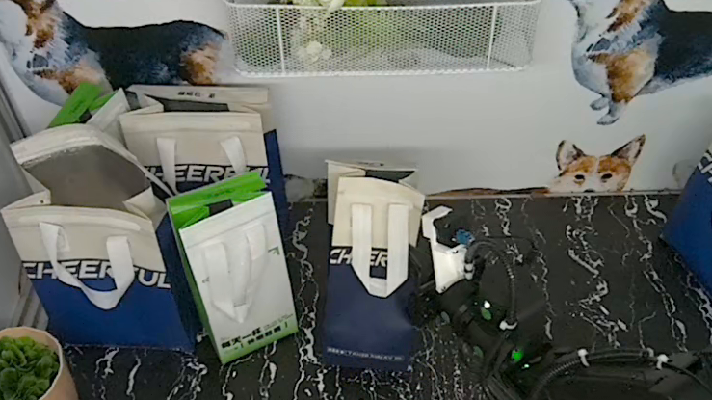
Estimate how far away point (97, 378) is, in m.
1.023
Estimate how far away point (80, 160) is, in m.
0.929
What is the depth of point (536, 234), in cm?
119.3
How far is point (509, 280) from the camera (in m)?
0.744
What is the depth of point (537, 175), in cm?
125.8
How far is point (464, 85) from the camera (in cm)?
111.7
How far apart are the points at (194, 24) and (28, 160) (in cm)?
29.8
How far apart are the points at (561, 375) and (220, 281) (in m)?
0.424
